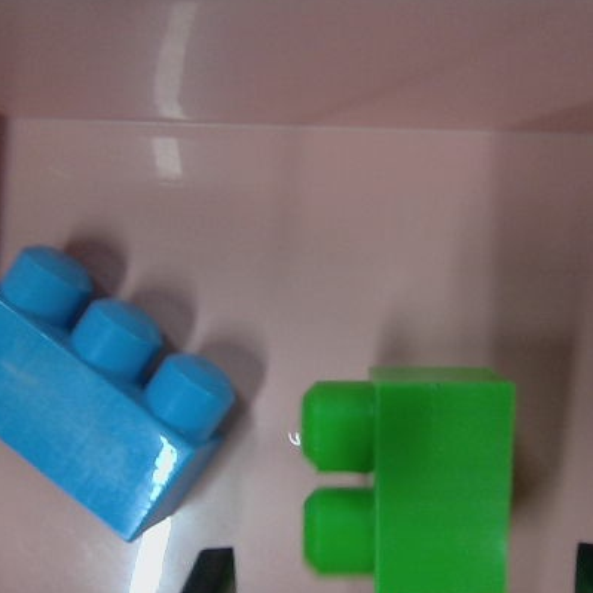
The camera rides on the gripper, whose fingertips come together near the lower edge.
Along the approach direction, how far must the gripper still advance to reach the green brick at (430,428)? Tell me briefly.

Still 0.033 m.

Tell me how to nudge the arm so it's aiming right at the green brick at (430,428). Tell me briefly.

That's 0.009 m right and 0.025 m up.

